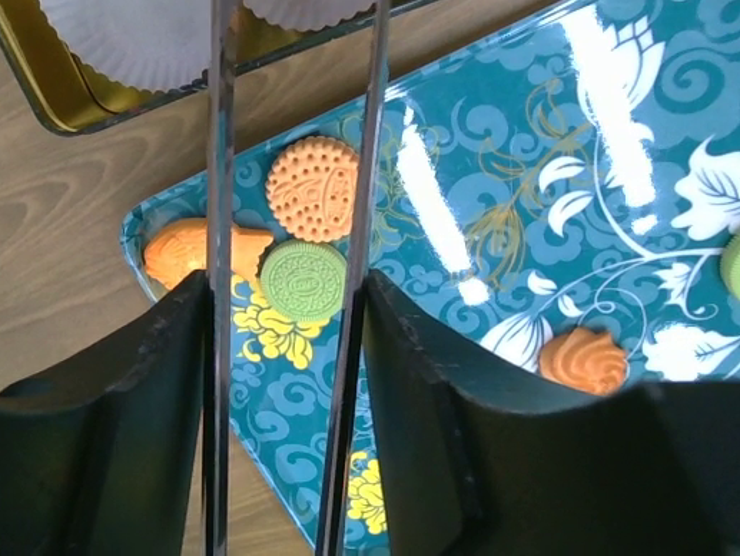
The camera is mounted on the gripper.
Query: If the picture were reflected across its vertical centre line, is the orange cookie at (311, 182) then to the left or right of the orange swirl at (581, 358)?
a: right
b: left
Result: a: right
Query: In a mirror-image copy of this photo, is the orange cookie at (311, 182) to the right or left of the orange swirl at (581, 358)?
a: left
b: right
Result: b: right
